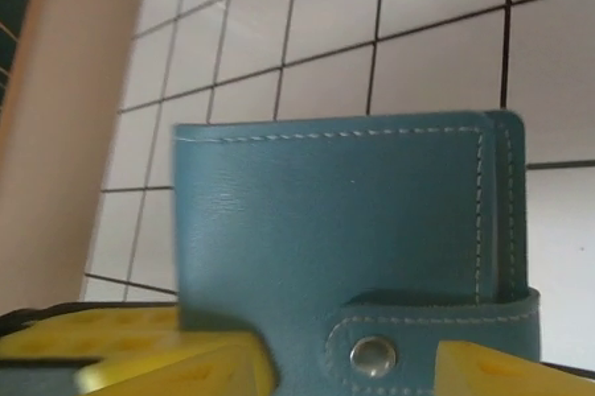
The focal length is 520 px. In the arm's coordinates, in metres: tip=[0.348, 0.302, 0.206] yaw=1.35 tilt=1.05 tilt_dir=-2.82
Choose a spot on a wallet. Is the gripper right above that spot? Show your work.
Wallet: pixel (361, 242)
Going straight down, the gripper lands at: (411, 371)
Offset right in the picture ≈ -0.003 m
Offset up in the picture ≈ 0.026 m
Picture right, in the arm's axes = (cos(yaw), sin(yaw)) = (cos(1.35), sin(1.35)) = (0.219, 0.976)
Picture up, in the arm's axes = (-sin(yaw), cos(yaw)) = (-0.976, 0.219)
Move = offset right · picture right + offset up · picture up = -0.003 · (0.219, 0.976) + 0.026 · (-0.976, 0.219) = (-0.026, 0.003) m
New position = tip + move = (0.348, 0.302) + (-0.026, 0.003) = (0.322, 0.305) m
Distance to move = √((-0.026)² + 0.003²) = 0.026 m
Lined up (within 0.02 m)? 0.026 ≥ 0.02, so no
